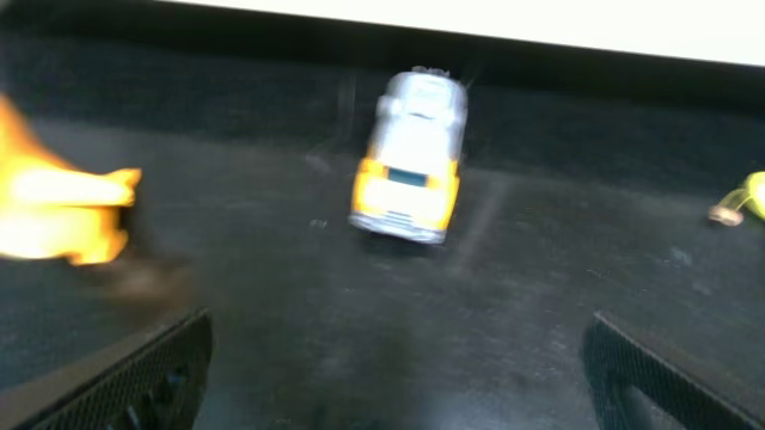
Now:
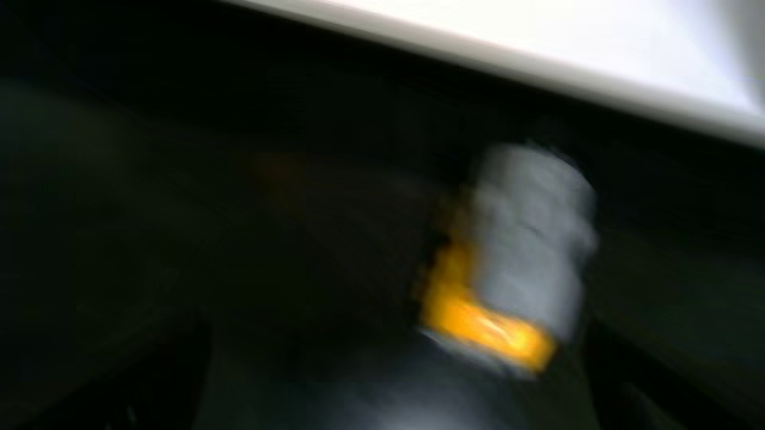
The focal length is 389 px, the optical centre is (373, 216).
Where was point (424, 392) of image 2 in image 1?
[368, 276]
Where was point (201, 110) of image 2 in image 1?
[191, 102]
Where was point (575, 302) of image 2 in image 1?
[491, 207]
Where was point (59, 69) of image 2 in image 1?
[87, 86]
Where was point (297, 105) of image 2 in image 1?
[263, 94]
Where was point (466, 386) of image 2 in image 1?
[403, 271]
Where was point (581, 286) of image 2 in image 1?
[495, 195]
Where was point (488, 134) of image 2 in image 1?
hidden
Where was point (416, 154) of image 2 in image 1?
[356, 117]
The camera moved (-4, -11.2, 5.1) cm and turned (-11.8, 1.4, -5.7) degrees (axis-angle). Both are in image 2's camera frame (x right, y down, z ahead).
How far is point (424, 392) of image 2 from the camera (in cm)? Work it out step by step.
Same point in image 1: (368, 276)
Lens distortion: small
With the camera's turn undone = (368, 276) rotated by (11.8, -1.4, 5.7) degrees = (357, 194)
Disparity in y = 194 - 392 = -198 px
Pixels from centre = 194 - 216 = -22 px
Depth = (focal length · move down - pixels from centre · move ahead) / disparity = (389 · (-11.2) - (-22) · 5.1) / (-198) = (-4356.8 - (-112.2)) / (-198) = -4244.6 / (-198) = 21.4 cm
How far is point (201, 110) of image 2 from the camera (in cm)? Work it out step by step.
Same point in image 1: (191, 102)
Lens distortion: small
With the camera's turn undone = (191, 102) rotated by (11.8, -1.4, 5.7) degrees = (179, -15)
Disparity in y = -15 - 110 = -125 px
Pixels from centre = -15 - 216 = -231 px
Depth = (focal length · move down - pixels from centre · move ahead) / disparity = (389 · (-11.2) - (-231) · 5.1) / (-125) = (-4356.8 - (-1178.1)) / (-125) = -3178.7 / (-125) = 25.4 cm
